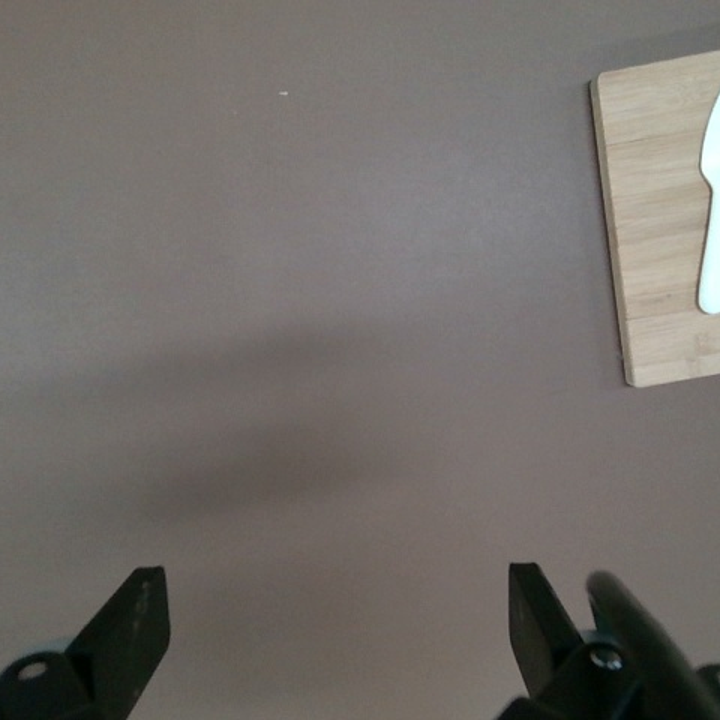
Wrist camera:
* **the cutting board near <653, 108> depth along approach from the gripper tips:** 29 cm
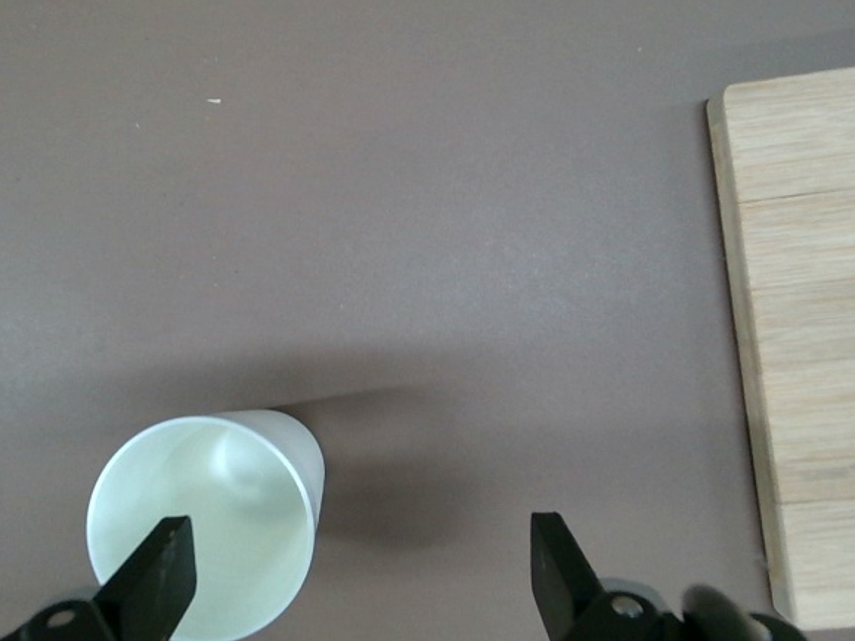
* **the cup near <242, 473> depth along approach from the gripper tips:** 10 cm
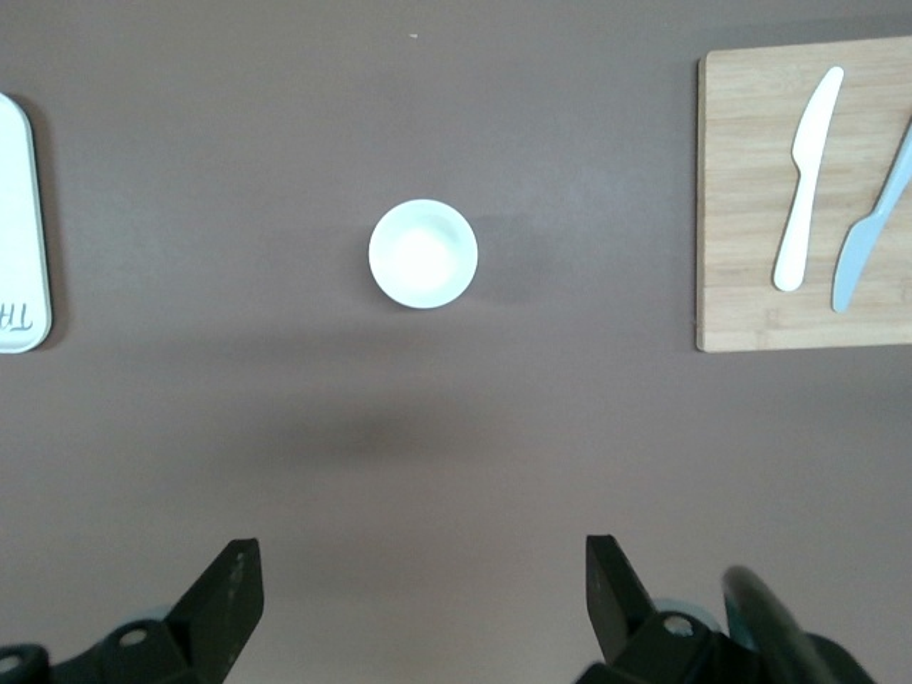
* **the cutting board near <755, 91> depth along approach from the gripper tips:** 29 cm
